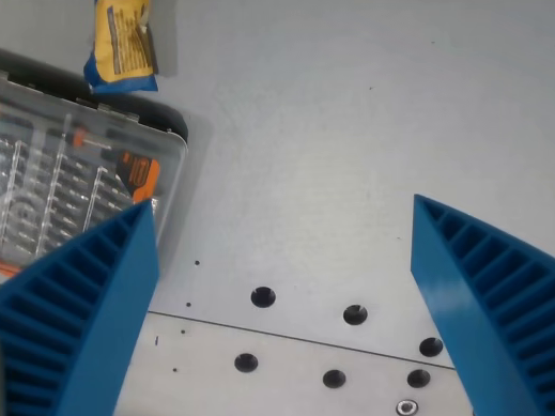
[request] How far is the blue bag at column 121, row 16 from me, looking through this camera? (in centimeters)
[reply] Close to 36.1 cm.
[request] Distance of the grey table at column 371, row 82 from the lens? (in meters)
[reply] The depth is 0.408 m.
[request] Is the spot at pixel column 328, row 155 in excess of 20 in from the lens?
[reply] no
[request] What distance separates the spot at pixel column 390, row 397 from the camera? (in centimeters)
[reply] Roughly 51.3 cm.
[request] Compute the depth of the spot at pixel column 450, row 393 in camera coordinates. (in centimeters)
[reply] Maybe 51.0 cm.
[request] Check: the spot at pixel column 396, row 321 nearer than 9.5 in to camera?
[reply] no
